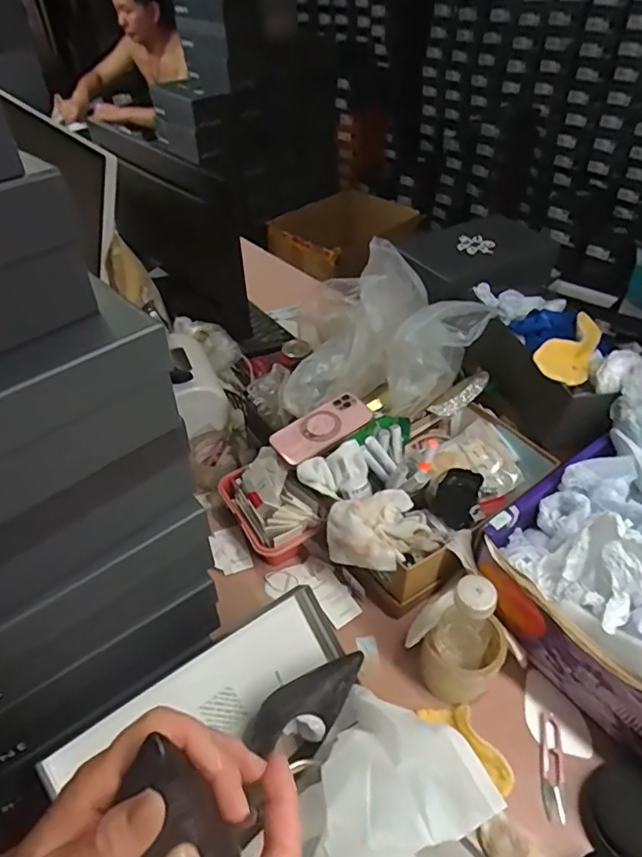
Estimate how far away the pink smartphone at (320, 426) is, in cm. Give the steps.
Edge pixels: (279, 455), (364, 404)
True span across the view ≈ 14.5 cm
Span in pixels = sqrt((364 - 279)^2 + (455 - 404)^2) = 99 px
Focal length ≈ 540 px
Distance from the camera = focal length * true span / span in pixels = 540 * 14.5 / 99 = 79.1 cm
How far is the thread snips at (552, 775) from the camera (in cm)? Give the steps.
Edge pixels: (550, 712), (554, 822)
True span across the view ≈ 11.8 cm
Span in pixels = sqrt((554 - 550)^2 + (822 - 712)^2) = 110 px
Distance from the camera = focal length * true span / span in pixels = 540 * 11.8 / 110 = 57.9 cm
